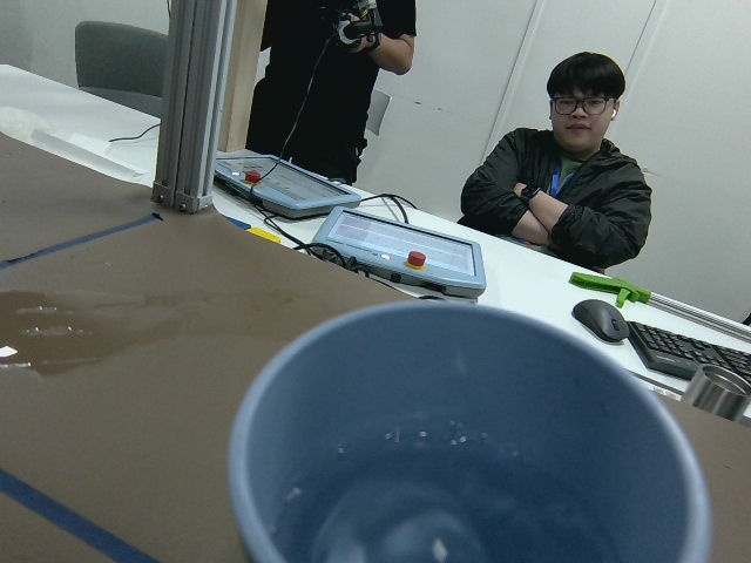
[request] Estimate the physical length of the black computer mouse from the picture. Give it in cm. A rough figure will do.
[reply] Probably 9 centimetres.
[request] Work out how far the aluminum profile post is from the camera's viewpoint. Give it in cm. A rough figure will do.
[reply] Roughly 57 centimetres from the viewpoint.
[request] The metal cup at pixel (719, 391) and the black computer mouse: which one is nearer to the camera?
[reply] The metal cup, it seems.
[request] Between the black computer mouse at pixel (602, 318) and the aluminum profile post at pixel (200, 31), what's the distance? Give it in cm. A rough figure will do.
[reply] That's roughly 73 centimetres.
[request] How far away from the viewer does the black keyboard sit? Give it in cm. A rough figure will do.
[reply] Somewhere near 86 centimetres.
